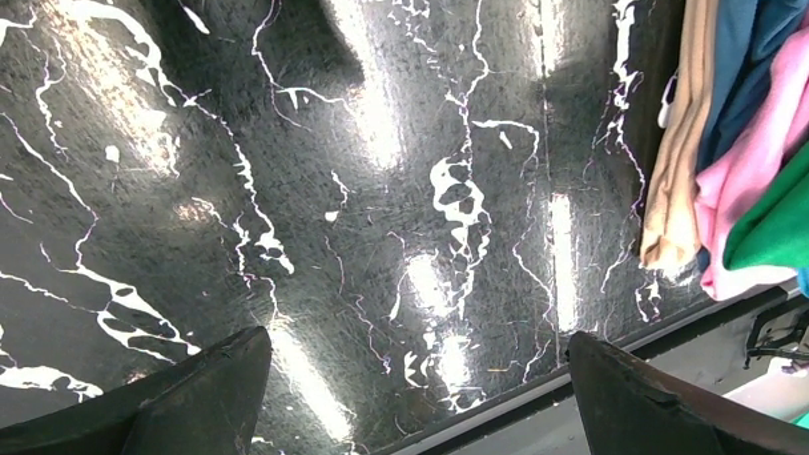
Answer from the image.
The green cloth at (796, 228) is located 0.180 meters from the end effector's fingertips.
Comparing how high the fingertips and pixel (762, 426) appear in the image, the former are higher.
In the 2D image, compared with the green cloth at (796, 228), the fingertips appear lower.
